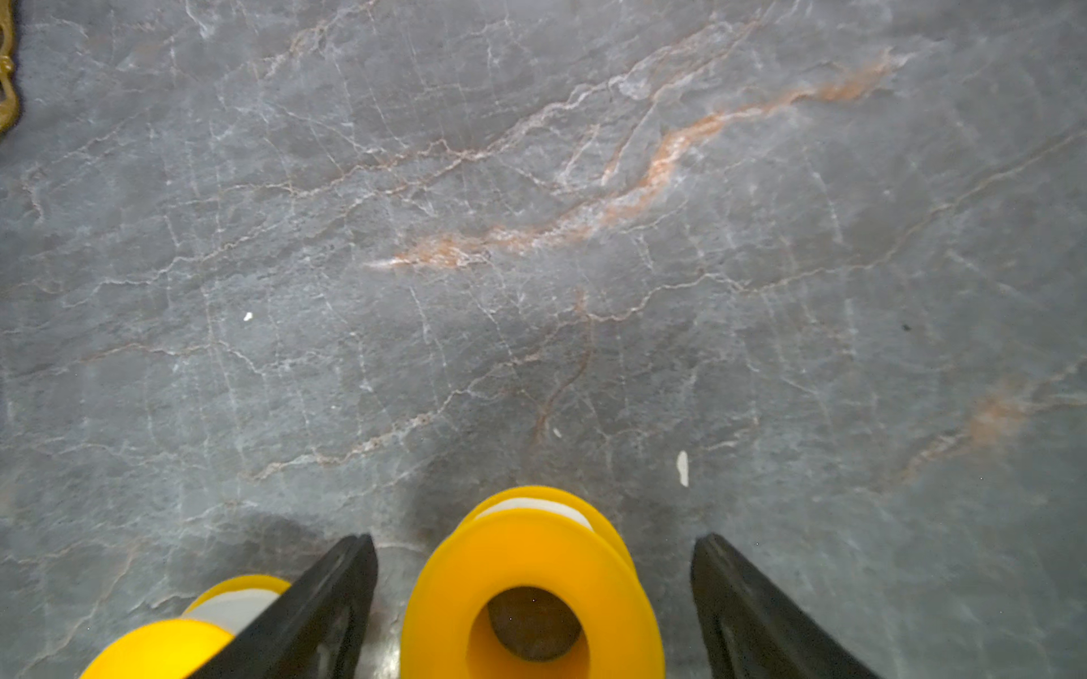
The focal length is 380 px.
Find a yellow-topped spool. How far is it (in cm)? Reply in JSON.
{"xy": [534, 538], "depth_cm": 8.7}
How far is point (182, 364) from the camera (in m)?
0.12
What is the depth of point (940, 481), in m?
0.10
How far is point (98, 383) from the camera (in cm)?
12.7
